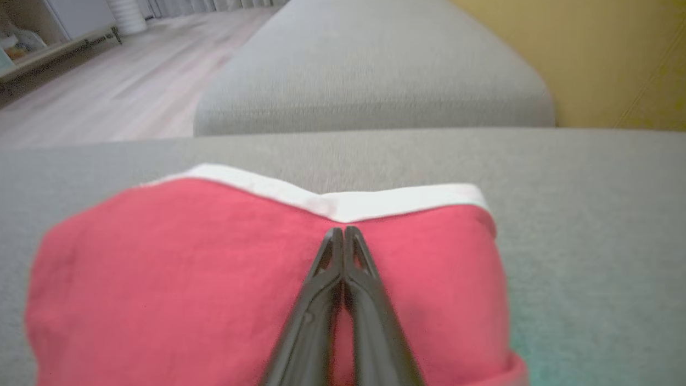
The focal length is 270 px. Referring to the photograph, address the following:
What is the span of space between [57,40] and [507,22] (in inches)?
109.19

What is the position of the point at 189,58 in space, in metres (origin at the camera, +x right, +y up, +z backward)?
(-1.006, 0.878, -1.806)

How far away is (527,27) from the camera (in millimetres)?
506

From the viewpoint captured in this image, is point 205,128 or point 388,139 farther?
point 205,128

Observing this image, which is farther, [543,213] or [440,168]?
[440,168]

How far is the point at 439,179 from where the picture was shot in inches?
7.04

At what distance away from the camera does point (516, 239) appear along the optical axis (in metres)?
0.137

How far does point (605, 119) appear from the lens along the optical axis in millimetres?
356

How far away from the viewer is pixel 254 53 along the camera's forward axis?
0.492 meters

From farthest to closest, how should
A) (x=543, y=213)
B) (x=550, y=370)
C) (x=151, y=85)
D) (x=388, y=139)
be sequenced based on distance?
(x=151, y=85)
(x=388, y=139)
(x=543, y=213)
(x=550, y=370)

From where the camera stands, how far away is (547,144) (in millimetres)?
214

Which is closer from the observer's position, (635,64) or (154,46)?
(635,64)

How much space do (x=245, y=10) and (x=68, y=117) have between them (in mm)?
2321

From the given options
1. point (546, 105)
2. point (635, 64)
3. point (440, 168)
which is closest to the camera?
point (440, 168)

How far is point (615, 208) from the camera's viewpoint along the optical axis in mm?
152

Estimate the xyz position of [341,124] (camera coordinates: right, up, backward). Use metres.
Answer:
(-0.003, 0.096, -0.390)

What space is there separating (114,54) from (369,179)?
2.781 m

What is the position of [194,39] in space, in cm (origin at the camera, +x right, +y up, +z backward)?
(-116.6, 120.6, -217.6)

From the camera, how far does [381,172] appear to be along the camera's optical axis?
0.619 feet

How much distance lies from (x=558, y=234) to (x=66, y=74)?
2.742 m

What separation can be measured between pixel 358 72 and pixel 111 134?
1.201 meters

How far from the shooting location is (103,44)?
239.7 centimetres

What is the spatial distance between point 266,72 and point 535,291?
1.433 ft
